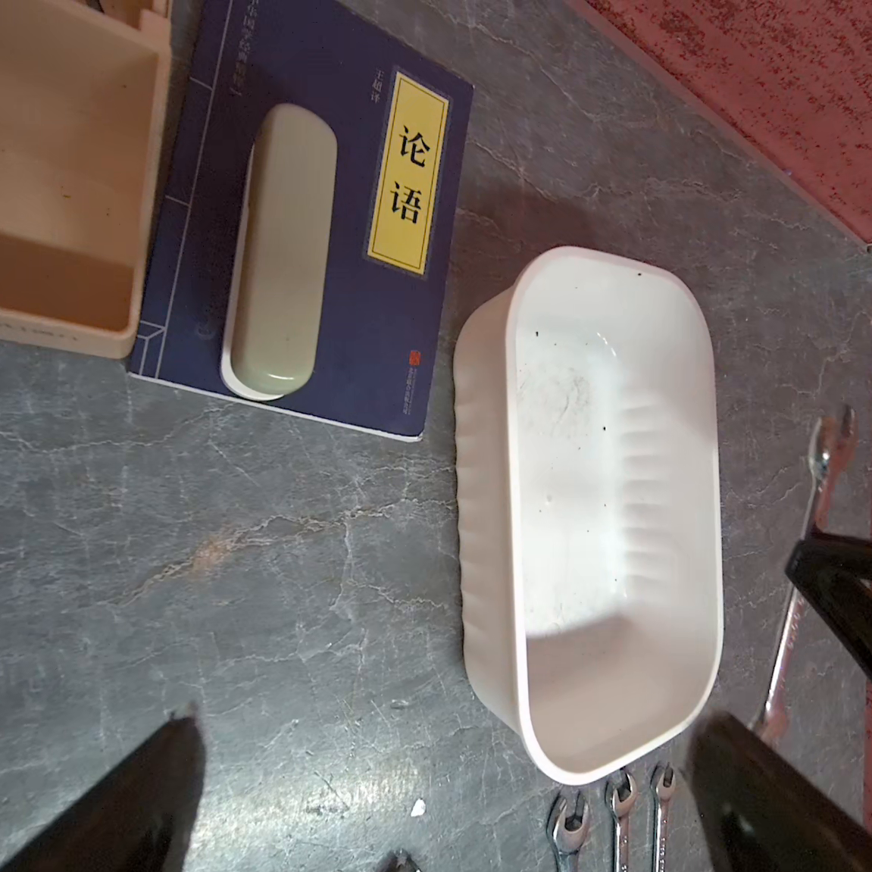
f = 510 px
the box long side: 245 mm
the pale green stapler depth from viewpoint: 190 mm
